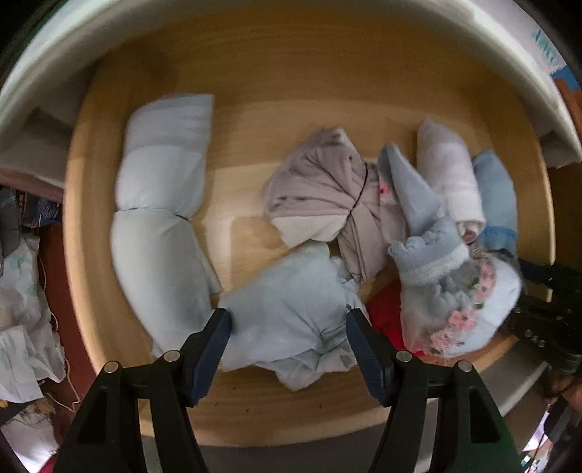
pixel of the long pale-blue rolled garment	(159,218)
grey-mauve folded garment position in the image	(327,196)
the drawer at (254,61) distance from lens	14.1 cm
